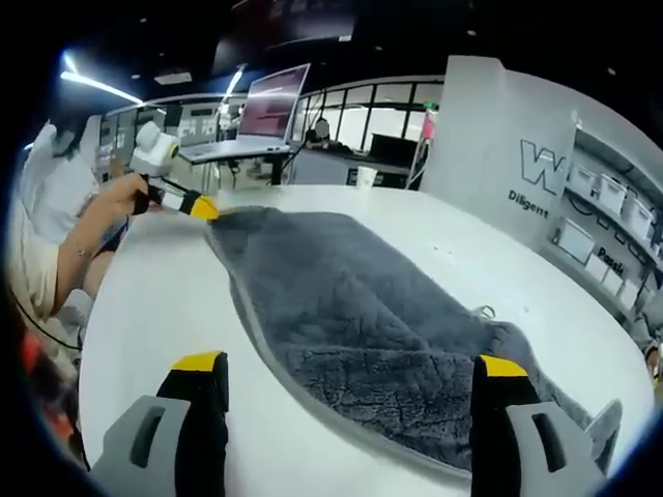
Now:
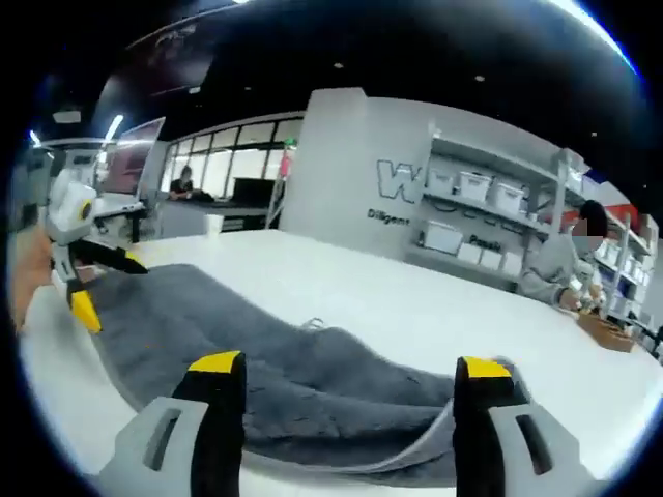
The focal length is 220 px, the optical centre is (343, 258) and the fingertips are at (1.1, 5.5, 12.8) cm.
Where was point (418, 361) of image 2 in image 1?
[563, 381]
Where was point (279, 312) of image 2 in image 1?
[448, 288]
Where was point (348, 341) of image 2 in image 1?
[523, 342]
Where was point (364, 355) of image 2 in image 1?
[529, 360]
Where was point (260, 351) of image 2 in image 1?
[439, 333]
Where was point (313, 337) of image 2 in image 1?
[492, 329]
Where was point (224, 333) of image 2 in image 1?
[400, 303]
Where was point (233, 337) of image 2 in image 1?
[410, 309]
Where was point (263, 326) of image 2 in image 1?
[439, 303]
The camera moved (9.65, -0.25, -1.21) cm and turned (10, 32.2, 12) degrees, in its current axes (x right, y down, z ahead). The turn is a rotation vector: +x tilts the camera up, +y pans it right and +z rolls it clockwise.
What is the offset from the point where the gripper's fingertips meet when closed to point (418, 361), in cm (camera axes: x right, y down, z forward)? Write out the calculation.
In image 1: (563, 381)
Lens distortion: too large to triangulate
Depth by eye: about 27.7 cm
Right of the camera: about 10.7 cm
Down from the camera: about 14.8 cm
Offset = (right, down, depth) - fingertips = (10.7, 14.8, 27.7) - (1.1, 5.5, 12.8) = (9.6, 9.3, 14.9) cm
Would the fingertips close on that exact spot? no
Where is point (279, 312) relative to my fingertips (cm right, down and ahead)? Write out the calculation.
In image 1: (448, 288)
Lens distortion: too large to triangulate
Depth by eye: about 34.3 cm
Right of the camera: about -10.5 cm
Down from the camera: about 8.8 cm
Offset = (right, down, depth) - fingertips = (-10.5, 8.8, 34.3) - (1.1, 5.5, 12.8) = (-11.6, 3.3, 21.5) cm
Would the fingertips close on that exact spot? no
